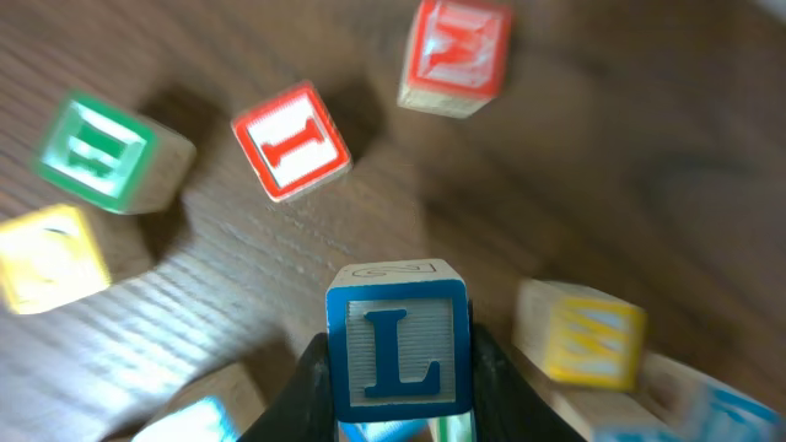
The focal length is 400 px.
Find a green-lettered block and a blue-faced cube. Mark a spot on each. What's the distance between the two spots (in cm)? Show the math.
Green-lettered block: at (116, 158), depth ~ 12.7 cm
Blue-faced cube: at (397, 301), depth ~ 8.4 cm
Gap across the image ~ 9.7 cm
Depth gap = 12.7 - 8.4 = 4.3 cm
Distance = sqrt(gap across the image**2 + depth gap**2) = sqrt(9.7**2 + 4.3**2) = 10.6 cm
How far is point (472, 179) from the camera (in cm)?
16.8
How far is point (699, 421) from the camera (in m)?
0.148
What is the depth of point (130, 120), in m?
0.128
